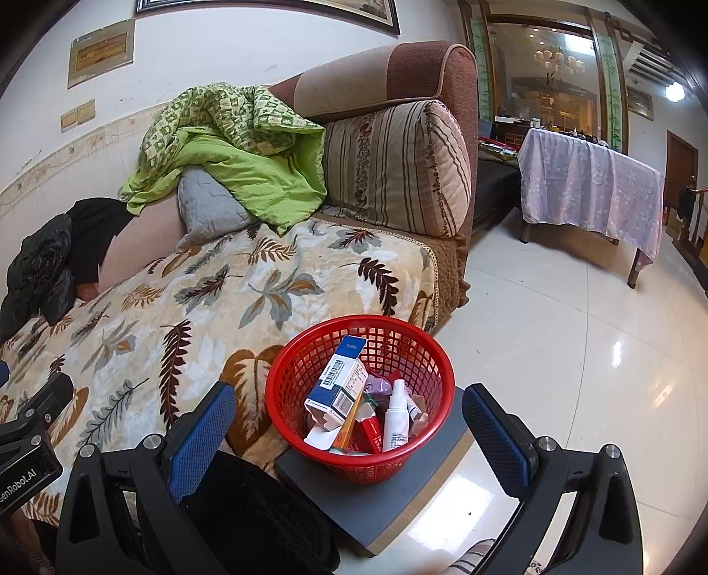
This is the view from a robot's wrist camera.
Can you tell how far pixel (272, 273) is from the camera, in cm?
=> 51.7 centimetres
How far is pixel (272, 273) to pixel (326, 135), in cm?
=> 54.4 centimetres
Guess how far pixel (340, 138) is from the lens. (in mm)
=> 715 millimetres
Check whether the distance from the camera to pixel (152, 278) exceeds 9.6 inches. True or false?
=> true
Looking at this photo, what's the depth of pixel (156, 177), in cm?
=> 70.6 centimetres
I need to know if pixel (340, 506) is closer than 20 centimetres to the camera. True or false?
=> false
